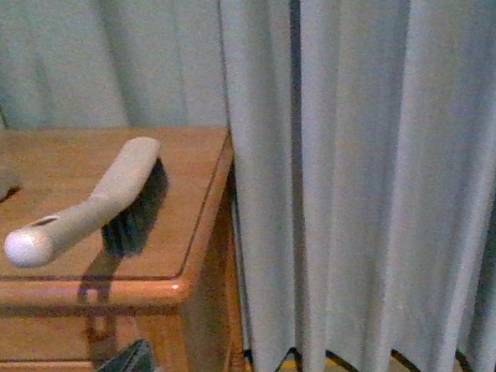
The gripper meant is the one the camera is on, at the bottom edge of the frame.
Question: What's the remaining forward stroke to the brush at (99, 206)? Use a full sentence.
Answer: For the fingertips to be even with the brush at (99, 206), the arm must advance 26.1 cm.

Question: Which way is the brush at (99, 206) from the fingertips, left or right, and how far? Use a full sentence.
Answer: The side-to-side move that centers the gripper on the brush at (99, 206) is 16.7 cm left.

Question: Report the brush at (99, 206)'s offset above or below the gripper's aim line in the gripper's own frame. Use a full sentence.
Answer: The up/down offset of the brush at (99, 206) from the tool axis, in the gripper frame, is 8.9 cm down.

